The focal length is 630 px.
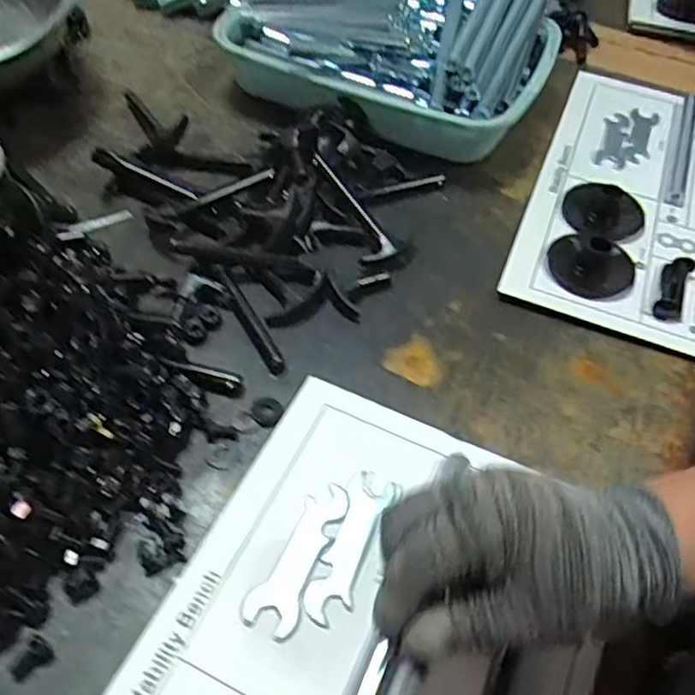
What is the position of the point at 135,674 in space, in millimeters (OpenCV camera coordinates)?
(-110, 170, 327)

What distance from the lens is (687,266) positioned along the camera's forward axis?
518 mm

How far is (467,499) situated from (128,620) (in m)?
0.208

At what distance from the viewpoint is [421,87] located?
581 millimetres

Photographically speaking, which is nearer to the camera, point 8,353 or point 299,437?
point 8,353

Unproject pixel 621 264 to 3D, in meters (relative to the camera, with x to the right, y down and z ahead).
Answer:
(0.223, -0.067, 0.514)

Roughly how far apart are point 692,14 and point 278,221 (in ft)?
1.911

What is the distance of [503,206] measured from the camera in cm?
57.5

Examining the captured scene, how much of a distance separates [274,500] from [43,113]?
43.8cm

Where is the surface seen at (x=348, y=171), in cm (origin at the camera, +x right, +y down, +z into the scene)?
(0.1, -15.6, 56.0)

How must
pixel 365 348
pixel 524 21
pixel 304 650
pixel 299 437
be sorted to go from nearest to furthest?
pixel 304 650, pixel 299 437, pixel 365 348, pixel 524 21

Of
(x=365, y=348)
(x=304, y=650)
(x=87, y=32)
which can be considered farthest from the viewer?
(x=87, y=32)

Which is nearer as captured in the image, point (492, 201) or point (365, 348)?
point (365, 348)

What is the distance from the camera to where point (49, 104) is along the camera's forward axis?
0.595 metres

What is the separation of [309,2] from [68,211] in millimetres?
301

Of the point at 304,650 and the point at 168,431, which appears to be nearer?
the point at 304,650

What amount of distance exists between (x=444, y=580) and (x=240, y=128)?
0.481 m

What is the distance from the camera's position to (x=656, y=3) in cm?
73.4

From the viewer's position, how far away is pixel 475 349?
0.472 m

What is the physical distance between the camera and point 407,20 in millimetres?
591

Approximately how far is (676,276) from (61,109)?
0.574m

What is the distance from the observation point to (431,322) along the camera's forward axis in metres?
0.483

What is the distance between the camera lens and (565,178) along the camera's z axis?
60.2 cm
